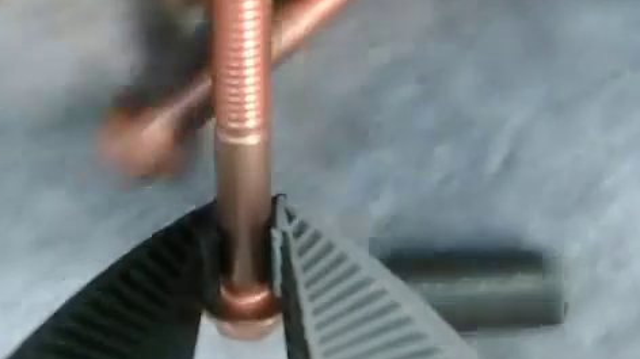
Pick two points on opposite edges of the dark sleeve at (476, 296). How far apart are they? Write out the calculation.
Physical span ~ 1.9 cm
Opposite edges: (474, 247), (478, 330)
Span in the image = sqrt((478 - 474)**2 + (330 - 247)**2) = 83 px
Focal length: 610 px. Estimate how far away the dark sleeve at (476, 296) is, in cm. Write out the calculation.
Depth = focal length * physical span / span in the image = 610 * 1.9 / 83 = 14.0 cm
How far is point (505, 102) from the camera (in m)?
0.131
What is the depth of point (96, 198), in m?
0.142
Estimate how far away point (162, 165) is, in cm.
12.8
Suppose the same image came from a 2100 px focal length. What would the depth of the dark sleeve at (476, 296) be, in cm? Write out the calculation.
Depth = focal length * physical span / span in the image = 2100 * 1.9 / 83 = 48.1 cm
